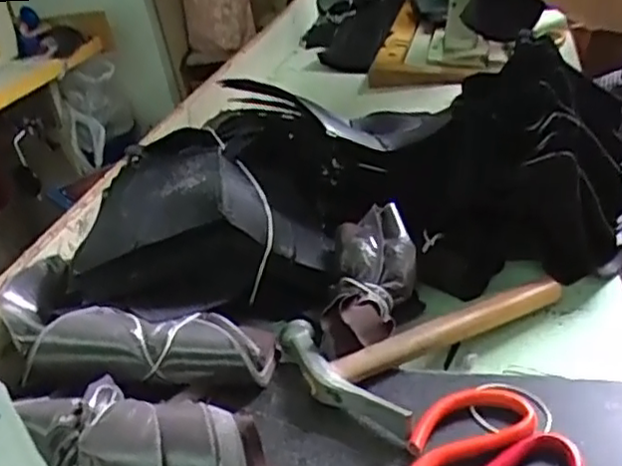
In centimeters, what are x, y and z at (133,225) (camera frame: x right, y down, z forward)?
(-14.9, -0.6, 54.6)

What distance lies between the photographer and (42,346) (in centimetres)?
47.4

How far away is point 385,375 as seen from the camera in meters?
0.492

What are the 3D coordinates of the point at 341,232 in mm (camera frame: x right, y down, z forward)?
(27, 0, 570)

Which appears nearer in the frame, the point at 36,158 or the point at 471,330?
the point at 471,330

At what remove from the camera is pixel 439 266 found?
0.608 meters

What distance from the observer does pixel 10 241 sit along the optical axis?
6.246ft

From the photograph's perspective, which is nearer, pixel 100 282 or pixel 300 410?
pixel 300 410

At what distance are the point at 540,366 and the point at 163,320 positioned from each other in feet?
1.019

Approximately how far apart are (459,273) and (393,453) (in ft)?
0.711

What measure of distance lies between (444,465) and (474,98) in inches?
12.44

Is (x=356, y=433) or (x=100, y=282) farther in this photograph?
(x=100, y=282)

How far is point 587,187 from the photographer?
1.896ft

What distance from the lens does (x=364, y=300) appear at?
1.693 feet

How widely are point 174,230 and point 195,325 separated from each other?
0.082m

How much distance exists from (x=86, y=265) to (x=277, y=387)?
0.188 metres

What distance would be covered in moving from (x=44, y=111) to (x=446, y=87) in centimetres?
118.0

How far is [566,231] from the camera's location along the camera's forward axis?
0.606 meters

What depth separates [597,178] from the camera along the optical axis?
583mm

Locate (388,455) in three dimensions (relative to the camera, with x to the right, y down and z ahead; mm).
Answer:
(51, 148, 435)

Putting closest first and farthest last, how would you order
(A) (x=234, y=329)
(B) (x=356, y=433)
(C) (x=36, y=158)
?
1. (B) (x=356, y=433)
2. (A) (x=234, y=329)
3. (C) (x=36, y=158)

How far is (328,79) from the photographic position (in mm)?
1050

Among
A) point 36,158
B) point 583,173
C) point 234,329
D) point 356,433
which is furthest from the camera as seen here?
point 36,158
